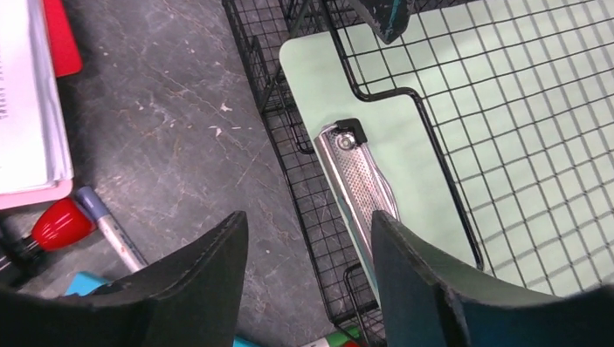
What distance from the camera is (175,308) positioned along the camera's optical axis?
0.235ft

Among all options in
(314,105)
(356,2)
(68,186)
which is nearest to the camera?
(356,2)

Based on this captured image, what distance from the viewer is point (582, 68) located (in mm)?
278

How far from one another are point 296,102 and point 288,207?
16.2cm

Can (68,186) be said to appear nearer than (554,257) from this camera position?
No

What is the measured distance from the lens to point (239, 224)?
0.129m

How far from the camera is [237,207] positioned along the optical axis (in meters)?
0.353

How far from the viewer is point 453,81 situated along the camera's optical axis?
25.0 centimetres

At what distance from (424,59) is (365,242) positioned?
13.0cm

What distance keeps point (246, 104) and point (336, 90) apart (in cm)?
16.8

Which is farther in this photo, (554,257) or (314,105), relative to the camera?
(554,257)

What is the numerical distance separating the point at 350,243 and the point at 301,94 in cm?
19.6

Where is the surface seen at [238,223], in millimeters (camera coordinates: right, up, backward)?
(-23, -17, -129)

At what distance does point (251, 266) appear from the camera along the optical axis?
34.6 cm

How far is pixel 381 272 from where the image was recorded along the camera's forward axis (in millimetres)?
129

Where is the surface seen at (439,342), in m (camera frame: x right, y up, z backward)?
(0.025, -0.032, -0.070)

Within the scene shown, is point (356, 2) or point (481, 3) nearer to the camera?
point (356, 2)

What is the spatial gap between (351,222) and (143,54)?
0.902 feet

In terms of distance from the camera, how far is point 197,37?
14.75 inches

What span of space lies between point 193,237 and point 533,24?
12.74 inches

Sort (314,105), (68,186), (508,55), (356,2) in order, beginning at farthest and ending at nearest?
(68,186)
(508,55)
(314,105)
(356,2)

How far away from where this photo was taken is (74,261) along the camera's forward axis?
0.314 meters

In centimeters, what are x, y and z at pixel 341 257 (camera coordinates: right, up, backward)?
(3.4, -8.2, -36.7)
